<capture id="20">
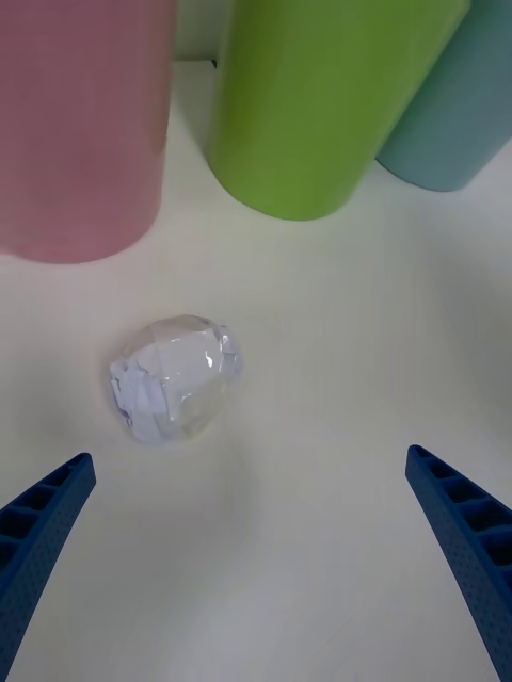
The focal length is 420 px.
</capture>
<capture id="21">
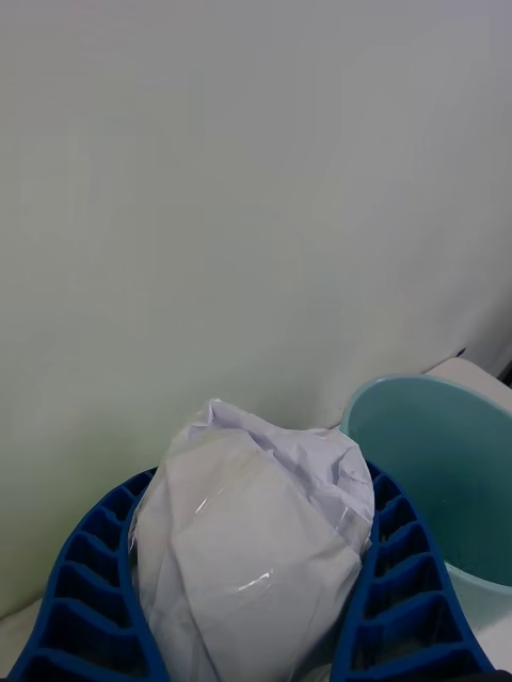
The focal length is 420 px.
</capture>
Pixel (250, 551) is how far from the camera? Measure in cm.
approx. 8.4 cm
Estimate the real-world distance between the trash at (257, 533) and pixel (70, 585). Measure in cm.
approx. 4.1 cm
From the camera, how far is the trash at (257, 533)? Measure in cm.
approx. 8.7 cm
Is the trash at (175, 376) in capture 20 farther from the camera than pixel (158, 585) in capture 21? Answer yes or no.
yes
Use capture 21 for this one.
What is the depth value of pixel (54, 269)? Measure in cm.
approx. 20.7 cm
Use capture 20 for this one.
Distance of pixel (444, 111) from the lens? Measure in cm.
approx. 37.4 cm
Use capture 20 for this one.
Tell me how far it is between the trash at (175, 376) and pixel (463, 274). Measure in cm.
approx. 31.0 cm
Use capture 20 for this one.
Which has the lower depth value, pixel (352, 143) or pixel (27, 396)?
pixel (27, 396)
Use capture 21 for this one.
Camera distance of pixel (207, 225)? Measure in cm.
approx. 25.0 cm
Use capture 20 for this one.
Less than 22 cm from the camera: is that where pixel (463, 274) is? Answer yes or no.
no
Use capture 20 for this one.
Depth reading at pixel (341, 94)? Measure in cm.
approx. 27.2 cm
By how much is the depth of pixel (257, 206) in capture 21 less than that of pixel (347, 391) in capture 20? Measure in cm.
4.2 cm
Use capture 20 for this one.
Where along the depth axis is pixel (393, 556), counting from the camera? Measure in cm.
approx. 26.3 cm
